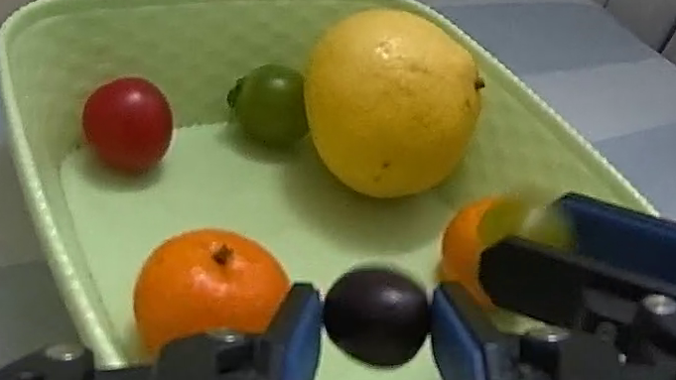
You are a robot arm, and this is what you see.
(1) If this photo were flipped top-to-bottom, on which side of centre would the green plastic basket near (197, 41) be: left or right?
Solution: left
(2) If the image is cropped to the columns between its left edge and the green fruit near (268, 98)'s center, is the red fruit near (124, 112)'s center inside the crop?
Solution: yes
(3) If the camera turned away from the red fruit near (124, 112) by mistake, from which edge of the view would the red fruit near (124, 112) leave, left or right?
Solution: left
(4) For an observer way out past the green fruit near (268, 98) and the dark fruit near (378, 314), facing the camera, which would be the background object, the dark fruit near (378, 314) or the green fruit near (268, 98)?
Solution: the dark fruit
